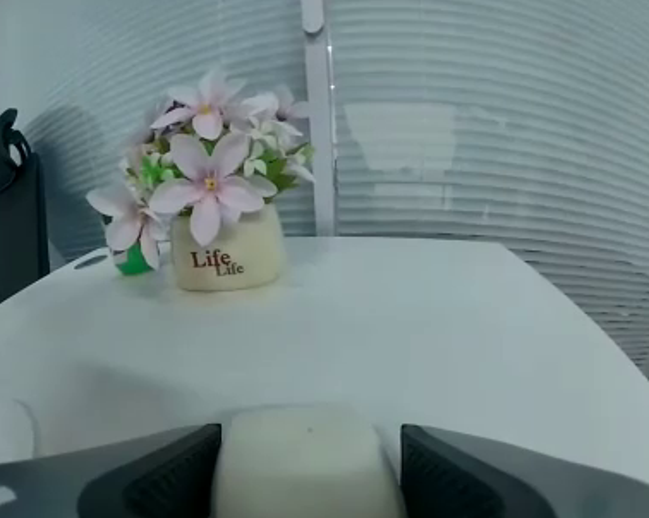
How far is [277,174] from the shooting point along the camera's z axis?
0.749 feet

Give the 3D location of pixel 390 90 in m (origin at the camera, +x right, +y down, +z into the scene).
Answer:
(0.101, -0.262, 0.370)

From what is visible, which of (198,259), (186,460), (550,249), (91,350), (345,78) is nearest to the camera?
(186,460)

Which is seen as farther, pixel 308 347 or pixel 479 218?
pixel 479 218

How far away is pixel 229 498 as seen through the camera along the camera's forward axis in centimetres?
5.3

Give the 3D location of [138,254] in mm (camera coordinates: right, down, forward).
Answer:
(-245, -13, 299)

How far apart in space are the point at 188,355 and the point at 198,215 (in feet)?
0.313

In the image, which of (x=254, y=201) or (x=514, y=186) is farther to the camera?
(x=514, y=186)

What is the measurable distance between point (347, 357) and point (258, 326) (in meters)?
0.074

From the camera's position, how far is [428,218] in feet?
1.421

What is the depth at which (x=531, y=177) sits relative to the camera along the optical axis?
0.381 metres

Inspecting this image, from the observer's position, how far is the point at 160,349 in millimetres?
161

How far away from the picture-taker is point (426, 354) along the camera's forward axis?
0.481 ft

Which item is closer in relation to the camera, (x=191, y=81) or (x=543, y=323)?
(x=543, y=323)

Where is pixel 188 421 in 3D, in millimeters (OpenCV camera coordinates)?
(-69, 80, 105)

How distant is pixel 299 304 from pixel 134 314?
0.161m

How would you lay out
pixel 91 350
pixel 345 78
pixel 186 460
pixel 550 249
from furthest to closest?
pixel 550 249 > pixel 345 78 > pixel 91 350 > pixel 186 460

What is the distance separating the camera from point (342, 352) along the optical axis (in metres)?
0.153

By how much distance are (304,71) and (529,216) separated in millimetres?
450

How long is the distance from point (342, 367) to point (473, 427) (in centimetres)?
7.6

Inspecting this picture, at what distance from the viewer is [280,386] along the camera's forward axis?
0.127 m

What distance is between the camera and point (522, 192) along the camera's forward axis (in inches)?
15.45

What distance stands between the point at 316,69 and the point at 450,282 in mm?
364
